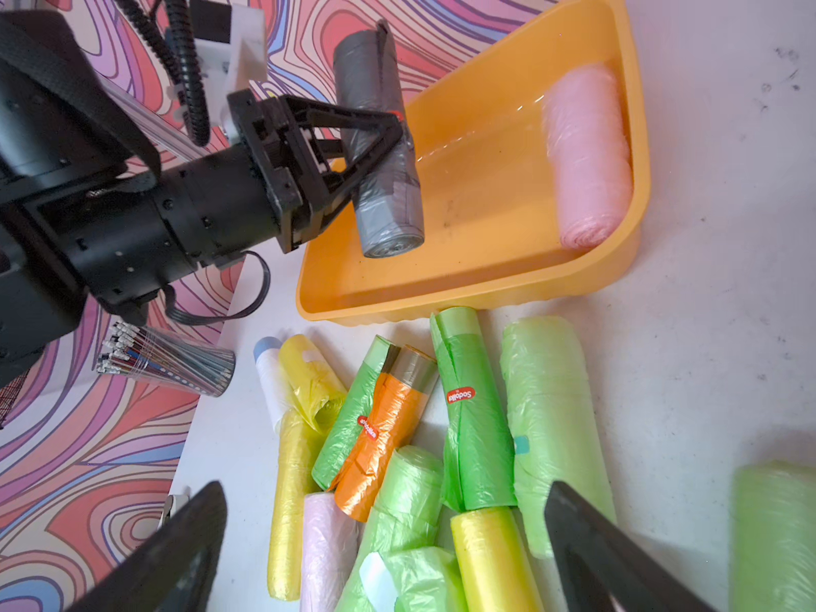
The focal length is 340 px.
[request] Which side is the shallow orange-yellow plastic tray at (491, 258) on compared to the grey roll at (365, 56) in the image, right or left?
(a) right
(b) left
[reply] (a) right
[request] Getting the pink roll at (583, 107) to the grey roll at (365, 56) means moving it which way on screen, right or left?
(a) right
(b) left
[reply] (b) left
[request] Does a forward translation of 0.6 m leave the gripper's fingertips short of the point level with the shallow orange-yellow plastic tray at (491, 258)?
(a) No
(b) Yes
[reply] (a) No
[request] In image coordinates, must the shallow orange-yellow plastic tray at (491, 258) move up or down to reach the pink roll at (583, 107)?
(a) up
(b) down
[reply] (a) up
